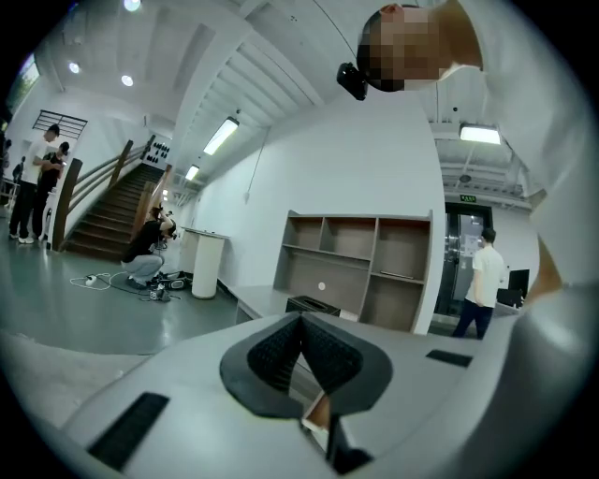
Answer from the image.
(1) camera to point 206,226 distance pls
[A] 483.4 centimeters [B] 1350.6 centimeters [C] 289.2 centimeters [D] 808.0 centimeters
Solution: [C] 289.2 centimeters
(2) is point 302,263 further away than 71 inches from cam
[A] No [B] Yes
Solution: [A] No
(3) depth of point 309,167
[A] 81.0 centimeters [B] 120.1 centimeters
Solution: [B] 120.1 centimeters
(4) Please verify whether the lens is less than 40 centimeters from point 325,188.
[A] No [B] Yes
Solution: [A] No
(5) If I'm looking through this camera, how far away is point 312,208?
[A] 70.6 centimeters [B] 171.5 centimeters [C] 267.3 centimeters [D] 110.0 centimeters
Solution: [D] 110.0 centimeters
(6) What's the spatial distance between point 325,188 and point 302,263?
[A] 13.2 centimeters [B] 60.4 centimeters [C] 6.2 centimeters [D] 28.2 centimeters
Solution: [B] 60.4 centimeters
